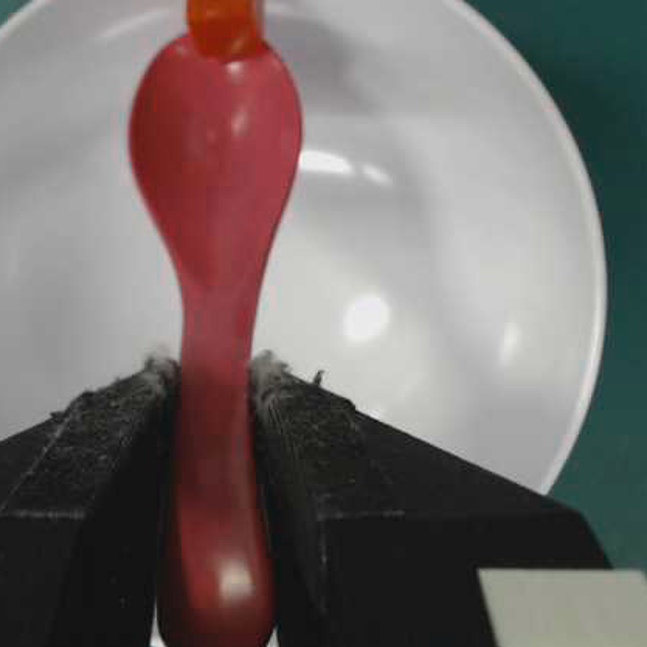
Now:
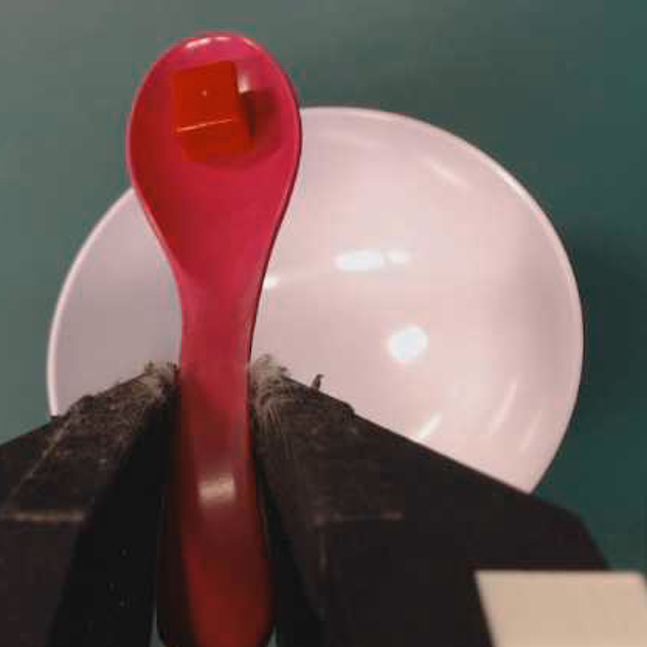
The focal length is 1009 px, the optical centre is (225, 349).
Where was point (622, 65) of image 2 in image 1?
out of view
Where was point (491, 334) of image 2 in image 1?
[475, 256]
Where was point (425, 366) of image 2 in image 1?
[386, 271]
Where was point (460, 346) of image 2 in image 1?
[432, 255]
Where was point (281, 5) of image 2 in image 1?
out of view
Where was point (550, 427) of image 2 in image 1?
[546, 451]
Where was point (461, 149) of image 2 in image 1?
[464, 24]
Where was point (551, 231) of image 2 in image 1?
[579, 170]
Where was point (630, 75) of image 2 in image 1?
out of view
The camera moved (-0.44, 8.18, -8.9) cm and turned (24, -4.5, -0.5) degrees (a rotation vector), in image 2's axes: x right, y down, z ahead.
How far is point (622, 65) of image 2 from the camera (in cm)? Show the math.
In image 1: out of view, so can't triangulate
Depth by eye ≈ 37.5 cm
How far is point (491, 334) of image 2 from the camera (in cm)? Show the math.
In image 1: (475, 256)
Lens distortion: small
With the camera's turn undone = (475, 256) rotated by (-24, 4.5, 0.5) degrees = (577, 697)
Parallax in y = 697 - 334 = 363 px
Pixels from centre = 697 - 349 = 348 px
Depth = (focal length * move down - pixels from centre * move ahead) / parallax = (1009 * 8.18 - 348 * (-8.9)) / 363 = (8253.62 - (-3097.2)) / 363 = 11350.82 / 363 = 31.3 cm
